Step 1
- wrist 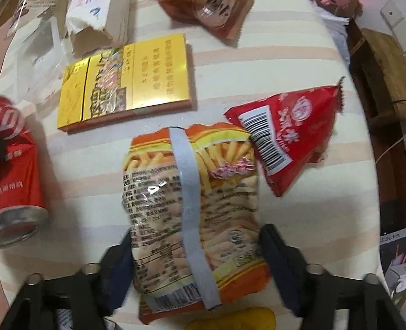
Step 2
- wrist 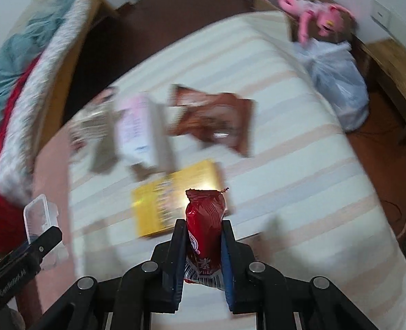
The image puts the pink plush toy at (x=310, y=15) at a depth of 50 centimeters.
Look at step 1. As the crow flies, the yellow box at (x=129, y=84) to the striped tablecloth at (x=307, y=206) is 14 centimeters.
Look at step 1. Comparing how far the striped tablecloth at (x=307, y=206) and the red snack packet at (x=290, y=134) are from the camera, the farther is the striped tablecloth.
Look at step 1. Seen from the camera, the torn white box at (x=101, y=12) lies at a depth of 11 centimeters.
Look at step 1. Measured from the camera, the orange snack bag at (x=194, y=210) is 9 centimeters away.
